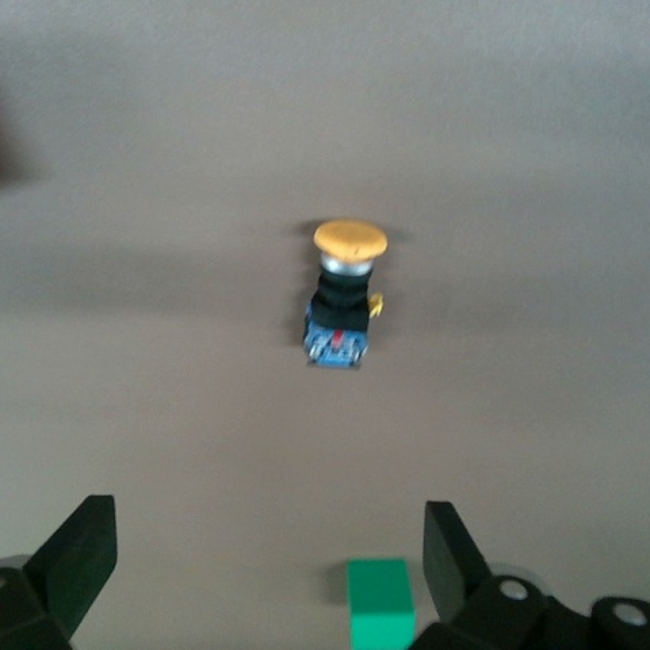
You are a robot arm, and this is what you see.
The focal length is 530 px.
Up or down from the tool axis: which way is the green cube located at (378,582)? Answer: down
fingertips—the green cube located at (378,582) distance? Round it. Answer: 30 centimetres
